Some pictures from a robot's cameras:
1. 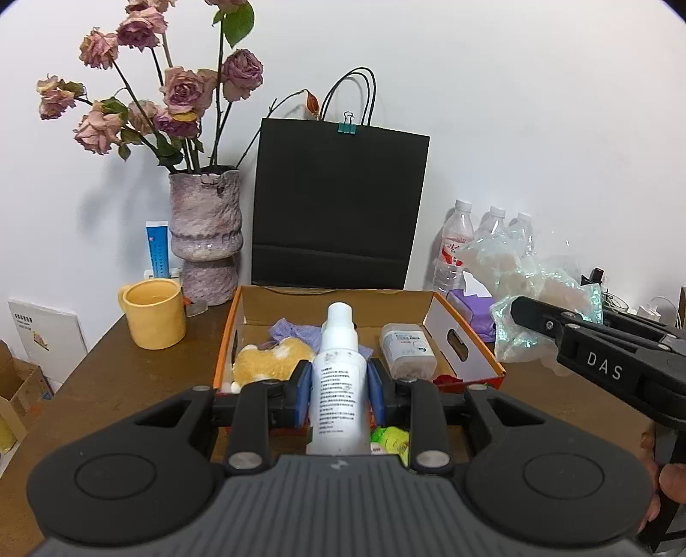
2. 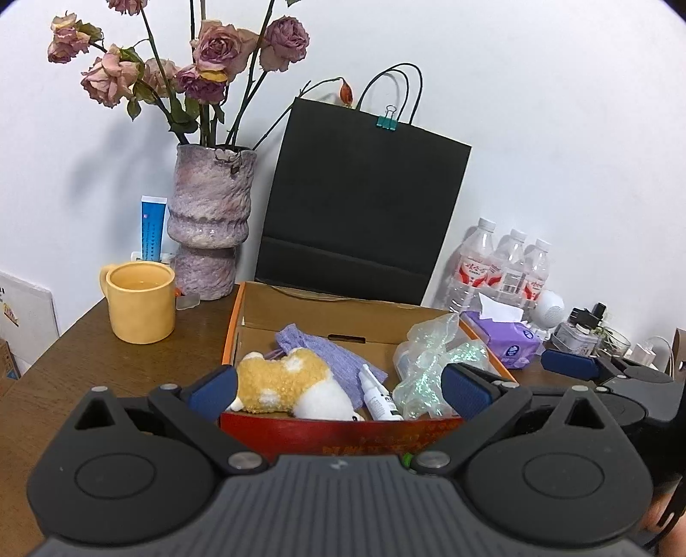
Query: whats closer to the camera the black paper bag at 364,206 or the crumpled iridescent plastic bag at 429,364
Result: The crumpled iridescent plastic bag.
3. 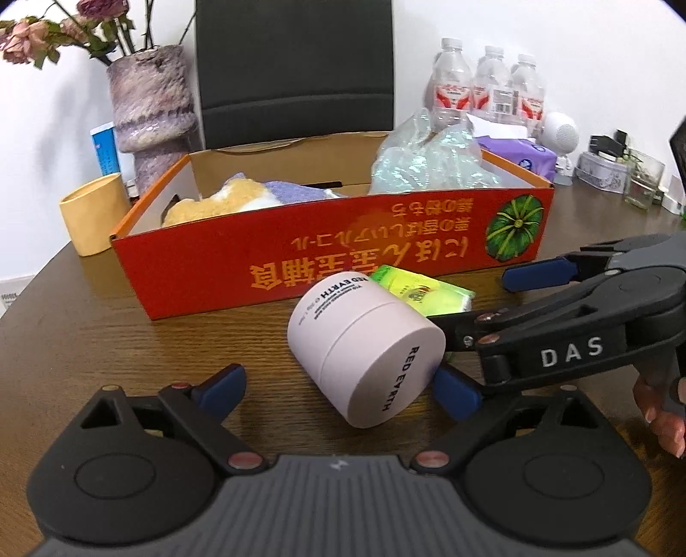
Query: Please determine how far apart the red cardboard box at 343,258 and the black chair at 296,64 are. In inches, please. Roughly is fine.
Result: About 11 inches.
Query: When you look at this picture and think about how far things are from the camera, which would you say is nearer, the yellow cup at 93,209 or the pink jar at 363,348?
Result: The pink jar.
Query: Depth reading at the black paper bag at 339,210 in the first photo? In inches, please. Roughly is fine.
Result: About 19 inches.
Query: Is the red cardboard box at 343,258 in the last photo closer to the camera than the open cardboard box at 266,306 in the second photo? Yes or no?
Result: Yes.
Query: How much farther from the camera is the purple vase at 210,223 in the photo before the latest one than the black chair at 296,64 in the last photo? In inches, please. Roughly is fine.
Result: 4 inches.
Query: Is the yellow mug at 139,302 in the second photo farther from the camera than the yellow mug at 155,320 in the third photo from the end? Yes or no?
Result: No.
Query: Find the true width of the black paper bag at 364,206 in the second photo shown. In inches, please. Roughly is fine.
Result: About 10 inches.
